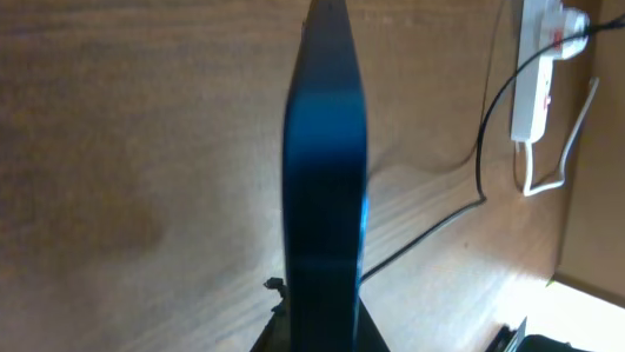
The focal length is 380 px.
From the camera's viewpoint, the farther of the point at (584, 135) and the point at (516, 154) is the point at (584, 135).
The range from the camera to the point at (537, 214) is 63.6 cm.
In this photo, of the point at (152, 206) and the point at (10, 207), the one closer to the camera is the point at (10, 207).
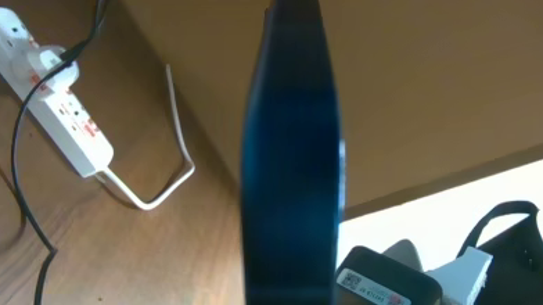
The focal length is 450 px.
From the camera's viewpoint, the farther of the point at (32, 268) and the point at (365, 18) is the point at (365, 18).
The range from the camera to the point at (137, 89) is 79.0 cm.
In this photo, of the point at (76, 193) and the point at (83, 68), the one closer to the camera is the point at (76, 193).
